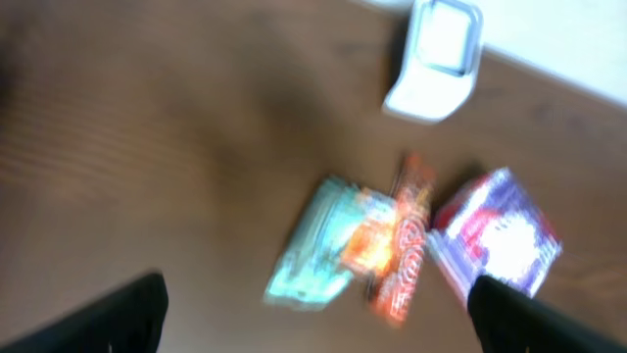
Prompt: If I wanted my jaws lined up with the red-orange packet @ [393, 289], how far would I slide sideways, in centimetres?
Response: right: 7.6 cm

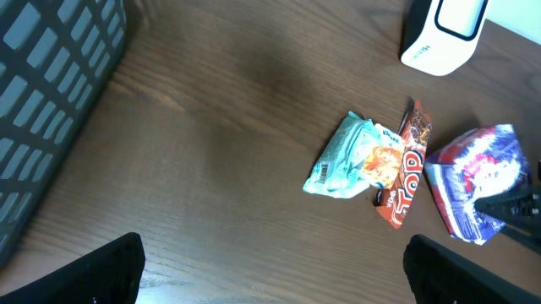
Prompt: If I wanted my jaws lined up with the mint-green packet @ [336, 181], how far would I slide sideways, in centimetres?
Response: right: 7.4 cm

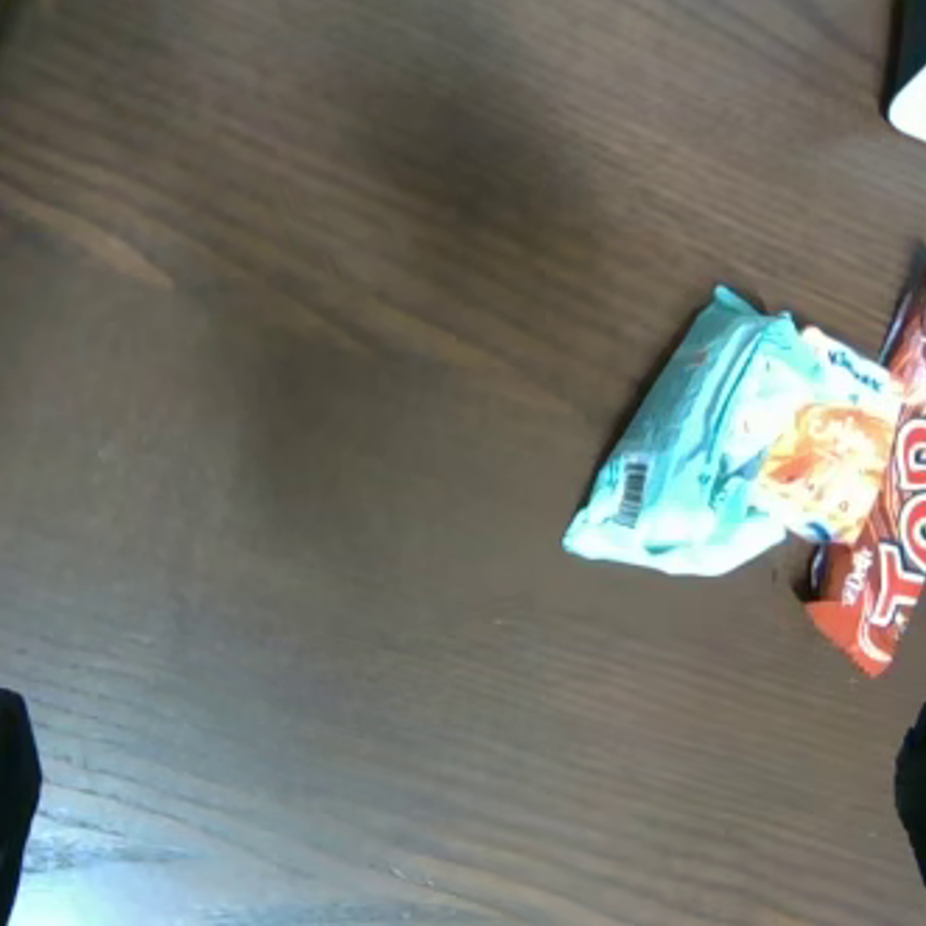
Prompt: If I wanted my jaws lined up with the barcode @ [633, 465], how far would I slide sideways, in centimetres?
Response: right: 6.2 cm

